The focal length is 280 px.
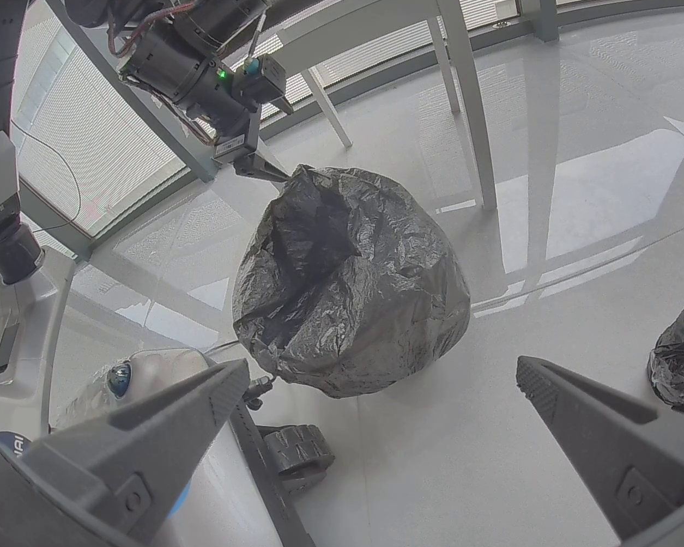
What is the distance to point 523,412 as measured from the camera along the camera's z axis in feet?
1.03

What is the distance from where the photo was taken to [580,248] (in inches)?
13.91

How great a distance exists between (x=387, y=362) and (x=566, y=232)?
15.00 inches

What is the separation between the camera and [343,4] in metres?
0.21

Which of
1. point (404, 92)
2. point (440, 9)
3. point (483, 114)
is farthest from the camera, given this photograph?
point (404, 92)

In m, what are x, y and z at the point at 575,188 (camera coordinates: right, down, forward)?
(0.427, -0.141, 0.392)

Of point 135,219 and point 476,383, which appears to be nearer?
point 476,383

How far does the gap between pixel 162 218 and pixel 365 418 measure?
1.31 m

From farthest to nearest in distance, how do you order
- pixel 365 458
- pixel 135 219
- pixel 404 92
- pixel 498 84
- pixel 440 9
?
pixel 135 219
pixel 404 92
pixel 498 84
pixel 365 458
pixel 440 9

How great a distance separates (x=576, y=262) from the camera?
1.146 feet

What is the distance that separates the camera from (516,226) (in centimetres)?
42.8

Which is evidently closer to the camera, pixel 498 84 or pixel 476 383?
pixel 476 383

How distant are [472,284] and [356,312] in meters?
0.28

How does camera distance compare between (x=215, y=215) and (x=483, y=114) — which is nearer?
(x=483, y=114)

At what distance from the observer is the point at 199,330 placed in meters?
0.71

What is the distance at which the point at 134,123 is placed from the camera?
1.01 metres

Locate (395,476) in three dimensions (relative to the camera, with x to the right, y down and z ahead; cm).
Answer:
(6.6, 28.9, 35.7)

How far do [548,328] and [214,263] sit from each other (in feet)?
2.73

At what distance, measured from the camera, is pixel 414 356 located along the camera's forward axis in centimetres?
25.1

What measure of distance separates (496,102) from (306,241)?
64.9 centimetres

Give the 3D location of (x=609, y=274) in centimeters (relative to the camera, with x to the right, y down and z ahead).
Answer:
(39.7, 2.0, 31.3)

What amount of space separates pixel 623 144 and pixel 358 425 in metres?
0.73

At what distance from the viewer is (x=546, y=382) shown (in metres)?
0.07
